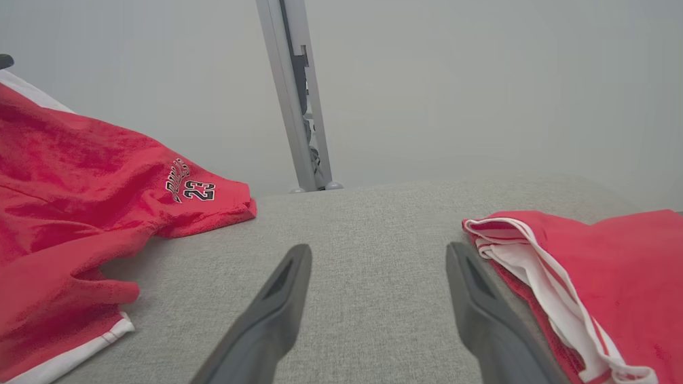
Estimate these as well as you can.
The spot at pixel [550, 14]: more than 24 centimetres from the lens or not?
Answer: yes
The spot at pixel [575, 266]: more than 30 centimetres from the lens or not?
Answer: no
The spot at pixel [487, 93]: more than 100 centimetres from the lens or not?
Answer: no
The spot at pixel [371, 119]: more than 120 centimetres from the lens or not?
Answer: no
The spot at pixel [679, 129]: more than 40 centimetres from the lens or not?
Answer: yes
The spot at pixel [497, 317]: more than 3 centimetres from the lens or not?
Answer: yes
